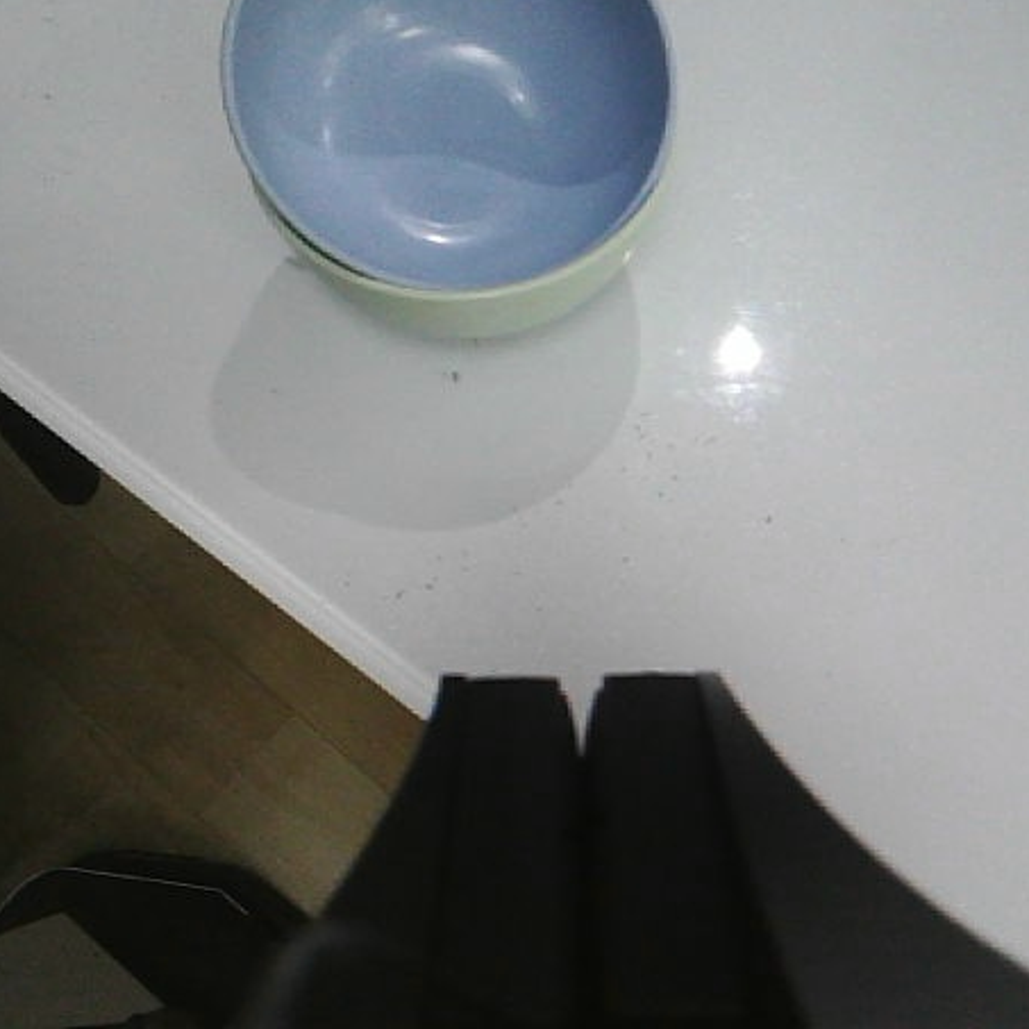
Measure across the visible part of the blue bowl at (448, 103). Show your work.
Actual size ≈ 13.1 cm
Edge pixels: (228, 114), (668, 114)
Size in the image = 668 - 228 = 440 px
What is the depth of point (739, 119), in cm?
42.7
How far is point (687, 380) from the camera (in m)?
0.38
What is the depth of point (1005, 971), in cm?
7.3
